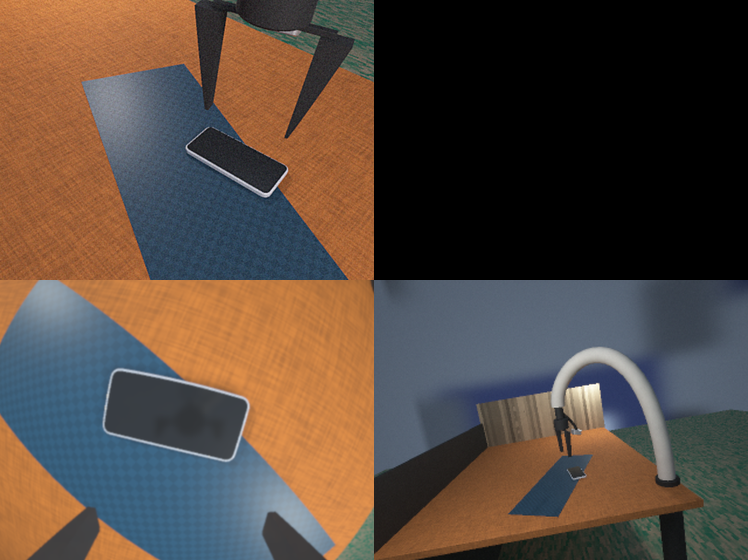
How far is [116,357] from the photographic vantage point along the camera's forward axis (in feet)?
0.623

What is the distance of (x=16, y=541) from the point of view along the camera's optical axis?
242 millimetres

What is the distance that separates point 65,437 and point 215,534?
0.227m

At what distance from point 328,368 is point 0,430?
465 mm

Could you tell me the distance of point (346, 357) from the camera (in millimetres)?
184

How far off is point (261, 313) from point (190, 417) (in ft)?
0.455

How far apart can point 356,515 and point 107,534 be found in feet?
1.353

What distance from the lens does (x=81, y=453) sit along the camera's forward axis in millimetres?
206

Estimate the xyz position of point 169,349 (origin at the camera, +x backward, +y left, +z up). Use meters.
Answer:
(-0.190, 0.018, 0.072)

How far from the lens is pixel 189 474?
208 mm

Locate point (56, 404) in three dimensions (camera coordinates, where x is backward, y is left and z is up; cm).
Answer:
(-19.8, 15.5, 2.3)

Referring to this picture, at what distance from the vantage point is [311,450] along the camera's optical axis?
0.203 meters

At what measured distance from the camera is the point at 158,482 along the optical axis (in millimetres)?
210

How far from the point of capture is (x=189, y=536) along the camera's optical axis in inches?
8.71

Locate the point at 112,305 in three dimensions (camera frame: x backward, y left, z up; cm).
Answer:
(-18.2, 8.1, 13.0)

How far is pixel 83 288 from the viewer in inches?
6.98
